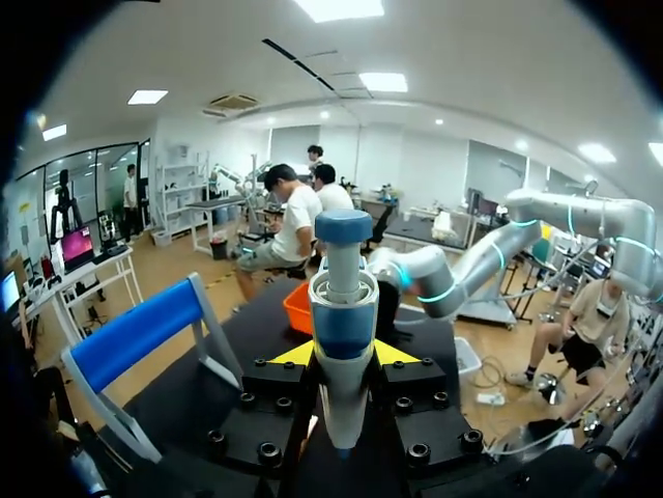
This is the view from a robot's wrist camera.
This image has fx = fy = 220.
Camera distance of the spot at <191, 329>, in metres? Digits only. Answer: 1.459
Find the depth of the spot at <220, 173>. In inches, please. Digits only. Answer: 98.6
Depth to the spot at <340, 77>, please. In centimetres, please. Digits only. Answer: 224.6
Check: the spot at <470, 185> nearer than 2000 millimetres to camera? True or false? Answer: false
